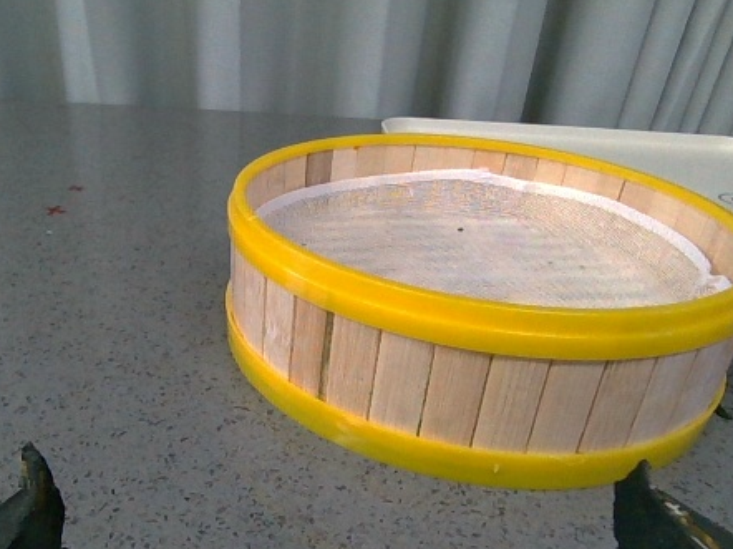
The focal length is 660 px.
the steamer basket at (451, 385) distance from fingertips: 0.118 meters
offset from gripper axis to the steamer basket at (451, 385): right: 0.048 meters; down: 0.042 meters
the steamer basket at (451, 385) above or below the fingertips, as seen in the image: above
